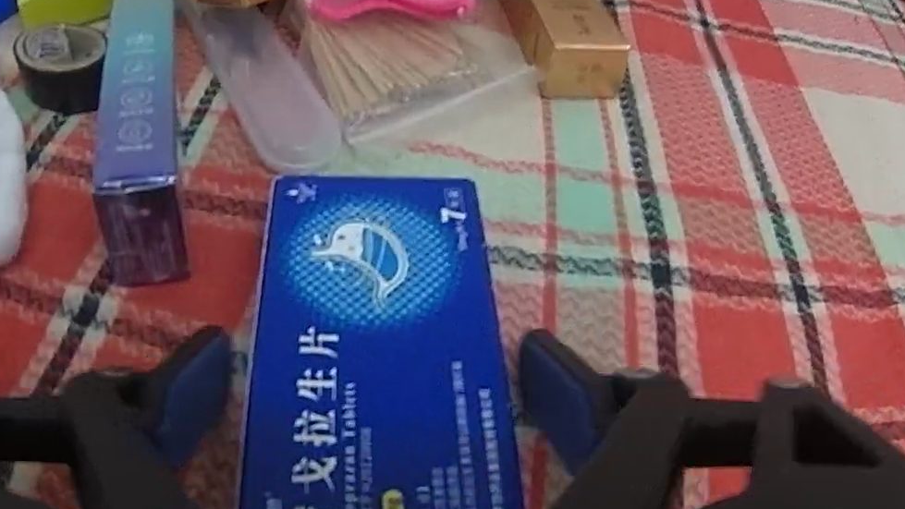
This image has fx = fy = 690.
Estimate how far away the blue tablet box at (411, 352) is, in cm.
13.7
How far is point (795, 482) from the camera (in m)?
0.06
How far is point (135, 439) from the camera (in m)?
0.07
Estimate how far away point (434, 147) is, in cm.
22.5
